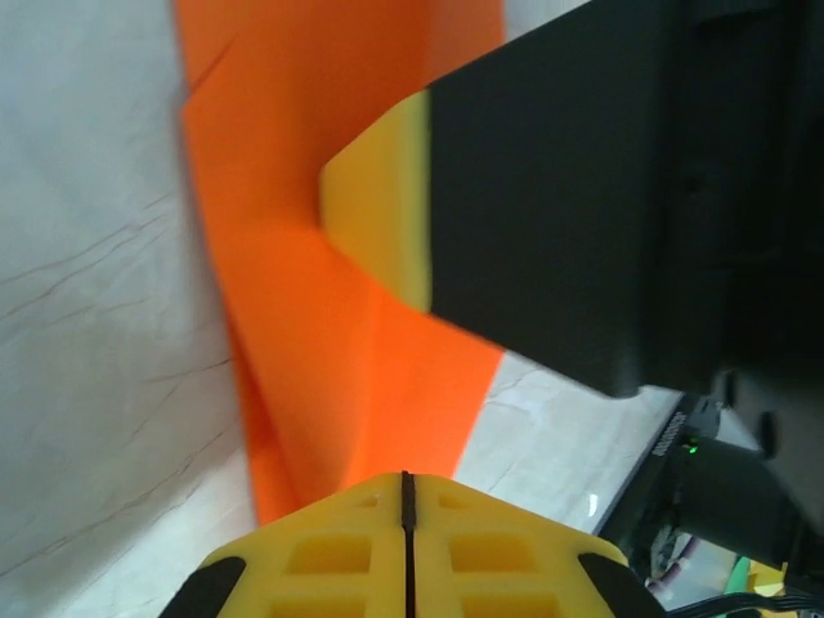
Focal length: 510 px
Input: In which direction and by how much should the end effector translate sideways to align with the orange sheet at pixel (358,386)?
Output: 1.2 cm left
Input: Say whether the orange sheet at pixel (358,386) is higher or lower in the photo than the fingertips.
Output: higher
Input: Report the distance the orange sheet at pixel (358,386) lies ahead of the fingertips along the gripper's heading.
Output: ~3.7 cm
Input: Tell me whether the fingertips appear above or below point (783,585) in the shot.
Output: above
